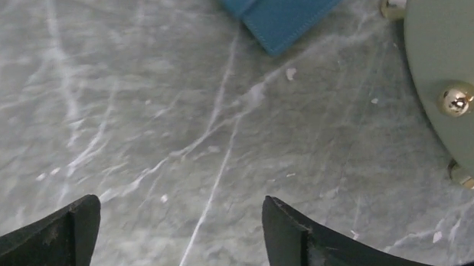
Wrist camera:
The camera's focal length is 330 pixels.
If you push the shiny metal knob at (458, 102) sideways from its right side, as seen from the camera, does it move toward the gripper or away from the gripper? toward the gripper
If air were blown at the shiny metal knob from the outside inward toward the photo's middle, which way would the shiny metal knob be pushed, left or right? left
